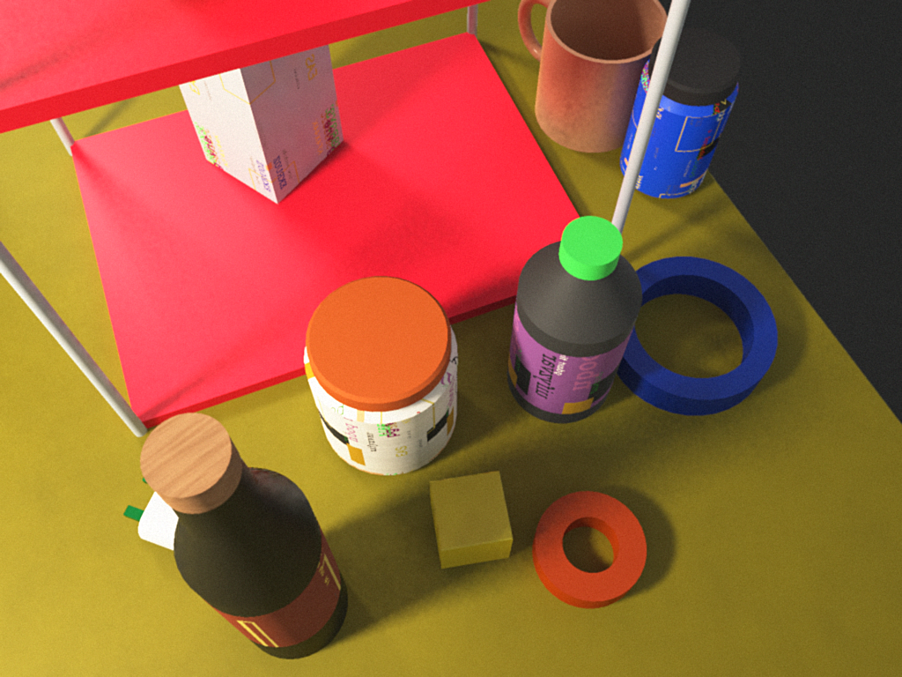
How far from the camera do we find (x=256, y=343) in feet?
1.832

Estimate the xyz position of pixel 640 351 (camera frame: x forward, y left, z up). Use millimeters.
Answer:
(540, -119, -8)

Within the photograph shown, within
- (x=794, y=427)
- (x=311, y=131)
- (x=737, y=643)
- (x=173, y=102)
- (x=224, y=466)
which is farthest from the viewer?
(x=173, y=102)

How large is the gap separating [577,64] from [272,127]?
20.7 centimetres

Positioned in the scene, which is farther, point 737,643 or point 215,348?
point 215,348

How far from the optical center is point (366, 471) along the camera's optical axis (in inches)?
20.44

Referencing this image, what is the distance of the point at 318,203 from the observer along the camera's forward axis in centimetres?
61.3

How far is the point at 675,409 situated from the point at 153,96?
46.1 cm

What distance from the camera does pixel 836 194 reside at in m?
1.796

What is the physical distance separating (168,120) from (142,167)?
0.153 feet

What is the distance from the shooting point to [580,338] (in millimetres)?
450

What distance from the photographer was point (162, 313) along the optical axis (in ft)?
1.868

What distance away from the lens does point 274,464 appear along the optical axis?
529 mm

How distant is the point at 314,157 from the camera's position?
0.620 metres

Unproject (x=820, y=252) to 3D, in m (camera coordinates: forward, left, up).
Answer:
(1.725, -0.738, 0.172)

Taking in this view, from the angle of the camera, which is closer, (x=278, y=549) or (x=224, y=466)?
(x=224, y=466)

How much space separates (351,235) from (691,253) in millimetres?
237
